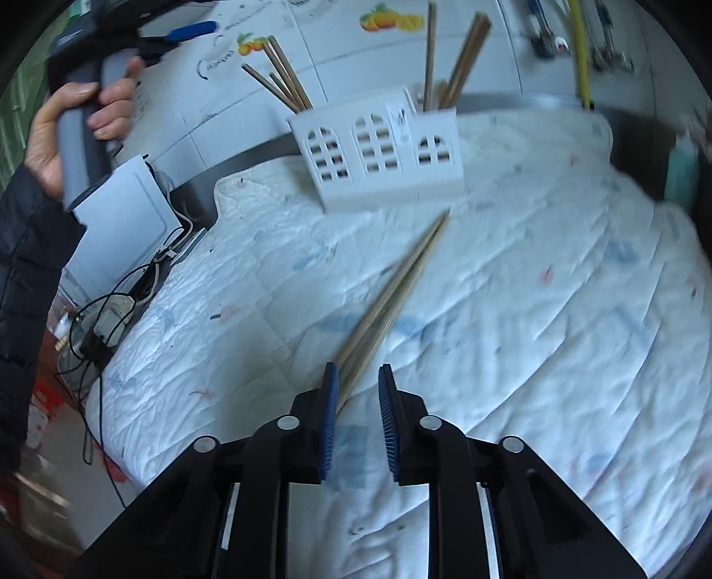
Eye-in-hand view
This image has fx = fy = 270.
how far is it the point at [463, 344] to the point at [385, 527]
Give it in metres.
0.115
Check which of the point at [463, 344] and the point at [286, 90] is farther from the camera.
point at [286, 90]
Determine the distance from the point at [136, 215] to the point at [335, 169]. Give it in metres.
0.475
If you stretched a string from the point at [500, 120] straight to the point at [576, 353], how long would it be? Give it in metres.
0.367
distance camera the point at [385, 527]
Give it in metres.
0.098
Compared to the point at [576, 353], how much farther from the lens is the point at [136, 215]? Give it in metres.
0.313
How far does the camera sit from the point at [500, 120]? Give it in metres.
0.303
